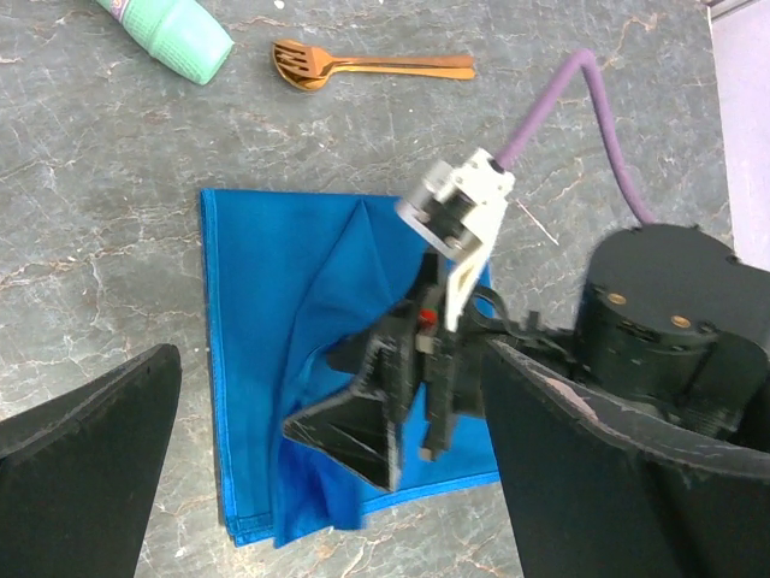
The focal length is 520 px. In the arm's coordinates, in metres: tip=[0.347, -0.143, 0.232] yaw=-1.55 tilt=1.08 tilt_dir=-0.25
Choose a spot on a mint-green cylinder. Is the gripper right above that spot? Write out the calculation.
Mint-green cylinder: pixel (177, 30)
Spot straight below the gripper: (180, 359)
Gap right in the image ≈ -0.019 m
Gap up in the image ≈ 0.200 m
Image right, in the arm's axes = (cos(yaw), sin(yaw)) = (cos(-1.55), sin(-1.55)) = (0.021, -1.000)
Image up, in the arm's axes = (-sin(yaw), cos(yaw)) = (1.000, 0.021)
Move = gap right × image right + gap up × image up = -0.019 × (0.021, -1.000) + 0.200 × (1.000, 0.021) = (0.200, 0.023) m
Goal = tip + move = (0.347, -0.143) + (0.200, 0.023) = (0.547, -0.120) m
Distance to move = √(0.200² + 0.023²) = 0.201 m
Lined up (within 0.02 m)? 0.201 ≥ 0.02, so no
